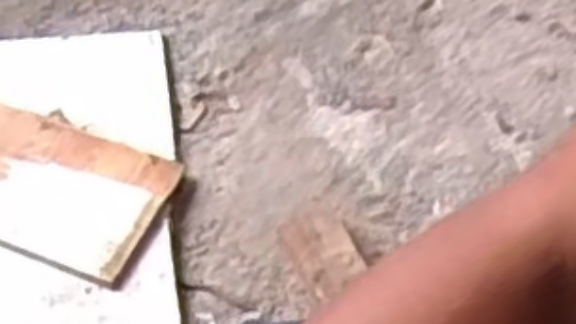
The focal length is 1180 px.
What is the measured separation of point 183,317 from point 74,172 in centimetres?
14.8

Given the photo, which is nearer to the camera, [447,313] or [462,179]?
[447,313]

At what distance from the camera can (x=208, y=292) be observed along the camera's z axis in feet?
2.765

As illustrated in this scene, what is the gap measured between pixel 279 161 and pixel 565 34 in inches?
10.41

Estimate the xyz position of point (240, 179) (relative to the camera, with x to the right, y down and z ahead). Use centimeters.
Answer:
(-3.7, 1.4, 90.0)

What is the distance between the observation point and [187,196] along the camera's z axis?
893mm

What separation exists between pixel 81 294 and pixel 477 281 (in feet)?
1.691

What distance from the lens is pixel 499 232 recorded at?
0.363 m

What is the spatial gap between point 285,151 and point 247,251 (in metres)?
0.093

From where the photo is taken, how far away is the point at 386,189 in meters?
0.887

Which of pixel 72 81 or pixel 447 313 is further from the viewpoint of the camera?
pixel 72 81

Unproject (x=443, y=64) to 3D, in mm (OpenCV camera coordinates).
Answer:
(126, -79, 963)

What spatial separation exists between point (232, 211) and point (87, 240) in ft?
0.360

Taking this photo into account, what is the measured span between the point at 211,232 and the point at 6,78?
22.9 centimetres

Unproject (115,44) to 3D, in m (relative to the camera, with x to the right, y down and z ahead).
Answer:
(-0.146, -0.100, 0.994)

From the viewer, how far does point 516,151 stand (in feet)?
2.971

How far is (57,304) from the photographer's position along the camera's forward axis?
823 millimetres

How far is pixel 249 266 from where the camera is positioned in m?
0.852

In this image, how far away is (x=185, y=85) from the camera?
967 mm

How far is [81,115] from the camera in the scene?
0.940m
